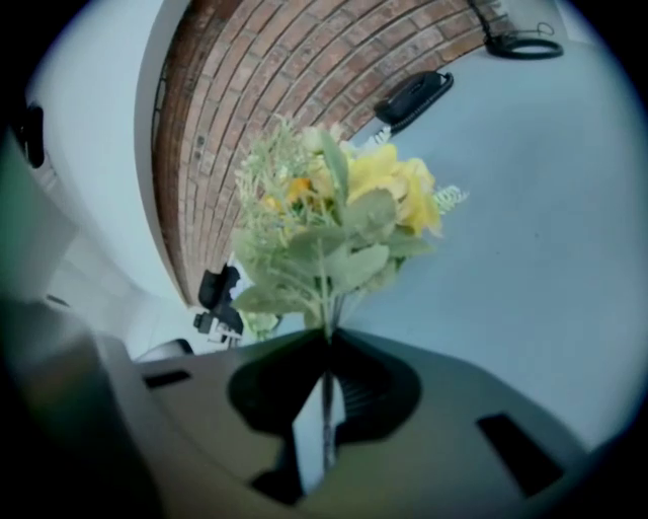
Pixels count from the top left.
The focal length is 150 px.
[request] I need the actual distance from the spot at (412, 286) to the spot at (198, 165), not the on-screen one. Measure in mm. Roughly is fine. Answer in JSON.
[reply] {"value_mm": 803}
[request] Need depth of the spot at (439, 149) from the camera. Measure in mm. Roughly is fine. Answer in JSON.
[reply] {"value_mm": 142}
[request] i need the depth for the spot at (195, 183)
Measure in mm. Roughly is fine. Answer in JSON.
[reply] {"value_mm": 535}
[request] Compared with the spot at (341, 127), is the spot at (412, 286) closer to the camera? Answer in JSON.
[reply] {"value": true}
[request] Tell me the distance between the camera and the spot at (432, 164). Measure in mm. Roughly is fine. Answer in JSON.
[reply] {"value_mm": 145}
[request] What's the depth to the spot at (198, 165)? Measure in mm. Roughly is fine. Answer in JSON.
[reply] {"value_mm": 467}
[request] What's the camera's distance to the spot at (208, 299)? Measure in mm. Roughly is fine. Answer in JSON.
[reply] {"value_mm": 944}
